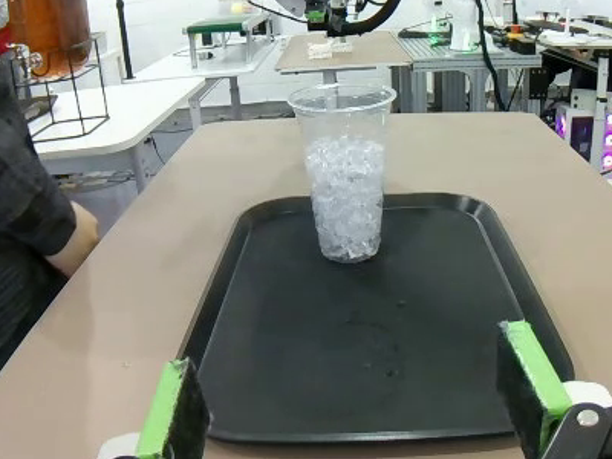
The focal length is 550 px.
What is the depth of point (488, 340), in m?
0.38
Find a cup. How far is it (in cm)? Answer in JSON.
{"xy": [343, 182], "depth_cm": 45.3}
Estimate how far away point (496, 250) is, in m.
0.49
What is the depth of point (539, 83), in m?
2.25
